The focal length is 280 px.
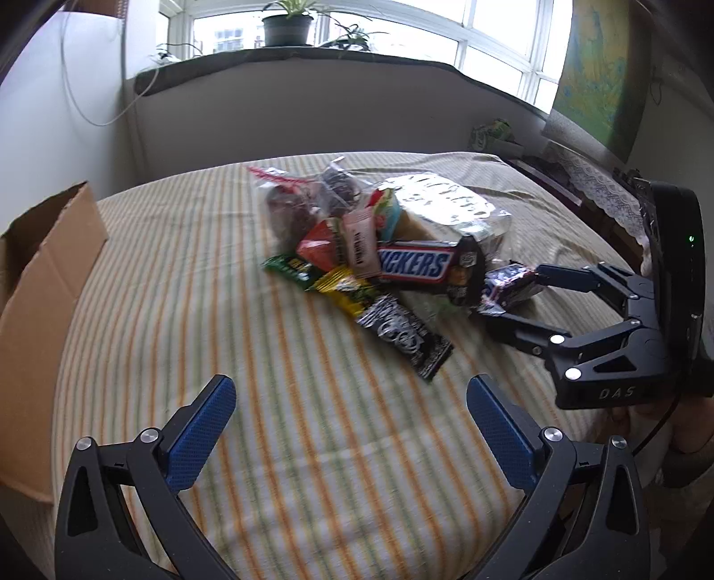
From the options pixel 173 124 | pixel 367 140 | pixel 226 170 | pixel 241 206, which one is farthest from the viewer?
pixel 367 140

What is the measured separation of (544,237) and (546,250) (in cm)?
3.2

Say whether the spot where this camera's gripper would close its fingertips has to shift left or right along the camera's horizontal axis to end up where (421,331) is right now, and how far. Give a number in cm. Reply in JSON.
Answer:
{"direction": "right", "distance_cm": 3.7}

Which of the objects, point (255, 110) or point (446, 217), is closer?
point (446, 217)

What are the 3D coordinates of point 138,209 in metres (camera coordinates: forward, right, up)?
(0.221, -0.232, 0.095)

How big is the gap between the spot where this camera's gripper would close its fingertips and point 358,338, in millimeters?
20

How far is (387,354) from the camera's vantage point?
14.0 cm

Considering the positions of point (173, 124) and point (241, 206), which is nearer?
point (241, 206)

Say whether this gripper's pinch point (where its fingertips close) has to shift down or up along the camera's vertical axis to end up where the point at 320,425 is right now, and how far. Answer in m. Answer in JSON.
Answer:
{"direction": "down", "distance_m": 0.022}

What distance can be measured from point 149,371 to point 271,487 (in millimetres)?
87

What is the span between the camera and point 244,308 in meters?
0.151

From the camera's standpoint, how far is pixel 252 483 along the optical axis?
0.089m

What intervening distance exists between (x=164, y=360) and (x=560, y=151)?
148.4cm

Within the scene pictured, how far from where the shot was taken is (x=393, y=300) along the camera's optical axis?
0.153 meters

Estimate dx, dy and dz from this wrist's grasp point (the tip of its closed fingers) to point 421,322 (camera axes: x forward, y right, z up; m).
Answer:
(0.013, 0.037, 0.021)

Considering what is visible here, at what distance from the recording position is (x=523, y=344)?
0.126 m

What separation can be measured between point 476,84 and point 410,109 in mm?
290

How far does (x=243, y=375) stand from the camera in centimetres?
12.3

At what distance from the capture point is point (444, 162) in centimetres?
37.4

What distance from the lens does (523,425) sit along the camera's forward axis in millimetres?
66

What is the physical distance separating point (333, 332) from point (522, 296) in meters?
0.135

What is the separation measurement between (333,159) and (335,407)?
31.1 centimetres

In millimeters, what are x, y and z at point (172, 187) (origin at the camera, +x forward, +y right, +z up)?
(251, -208, 127)

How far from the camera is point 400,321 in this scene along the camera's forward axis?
143 mm

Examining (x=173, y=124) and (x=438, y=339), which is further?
(x=173, y=124)

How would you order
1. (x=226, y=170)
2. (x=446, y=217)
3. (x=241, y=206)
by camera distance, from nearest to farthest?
(x=446, y=217)
(x=241, y=206)
(x=226, y=170)

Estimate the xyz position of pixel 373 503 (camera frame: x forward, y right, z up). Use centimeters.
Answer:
(8.8, 0.9, -8.4)
